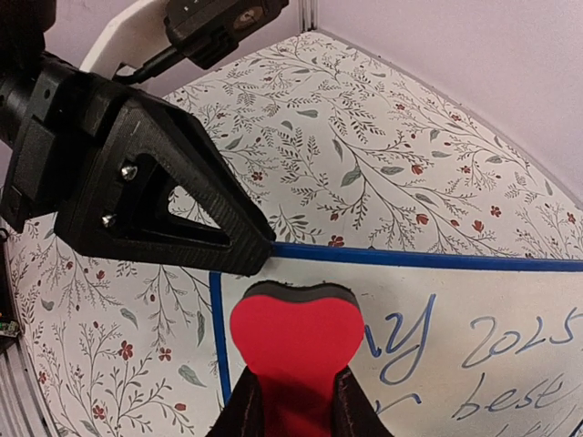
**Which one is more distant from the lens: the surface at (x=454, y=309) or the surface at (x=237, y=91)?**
surface at (x=237, y=91)

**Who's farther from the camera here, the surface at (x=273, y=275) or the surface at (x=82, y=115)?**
surface at (x=273, y=275)

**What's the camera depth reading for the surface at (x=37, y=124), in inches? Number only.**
3.1

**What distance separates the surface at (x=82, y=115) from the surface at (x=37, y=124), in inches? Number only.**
0.7

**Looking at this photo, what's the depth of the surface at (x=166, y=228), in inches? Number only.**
5.4

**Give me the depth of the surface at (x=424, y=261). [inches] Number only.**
4.9

